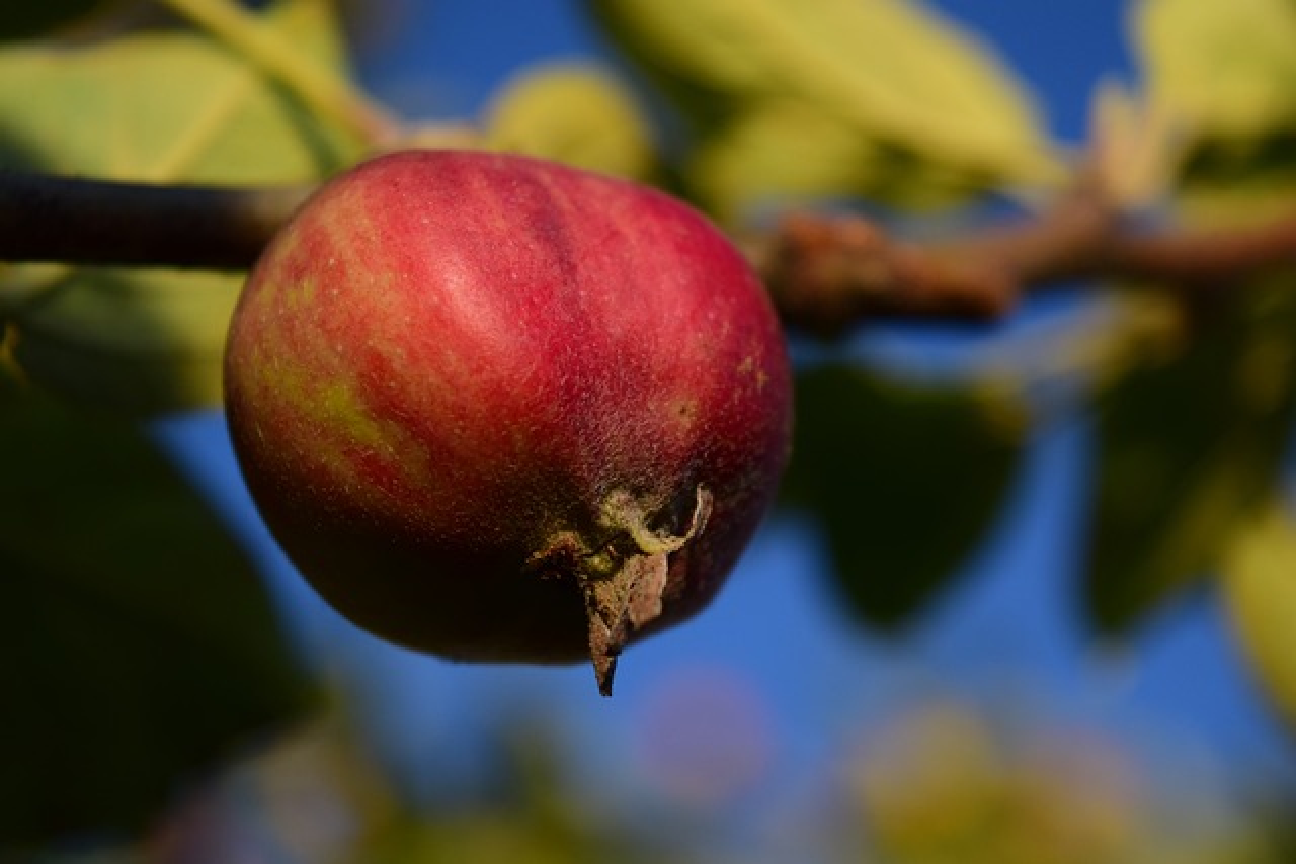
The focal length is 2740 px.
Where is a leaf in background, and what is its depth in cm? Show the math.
Pixel: (900, 480)
Edges: (898, 383), (904, 624)
Size in the image = √((904 - 898)² + (624 - 383)²) = 241 px
Real size ≈ 2.9 cm
Depth = focal length × real size / size in the image = 2740 × 2.9 / 241 = 33.0 cm
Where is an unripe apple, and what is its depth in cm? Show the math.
Pixel: (505, 403)
Edges: (233, 322), (772, 484)
Size in the image = √((772 - 233)² + (484 - 322)²) = 563 px
Real size ≈ 3.9 cm
Depth = focal length × real size / size in the image = 2740 × 3.9 / 563 = 19.0 cm
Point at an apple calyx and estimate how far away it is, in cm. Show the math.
Pixel: (622, 571)
Edges: (600, 693), (697, 486)
Size in the image = √((697 - 600)² + (693 - 486)²) = 229 px
Real size ≈ 1.6 cm
Depth = focal length × real size / size in the image = 2740 × 1.6 / 229 = 19.1 cm
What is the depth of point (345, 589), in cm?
19.3
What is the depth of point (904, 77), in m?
0.31
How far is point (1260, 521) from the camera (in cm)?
33.4
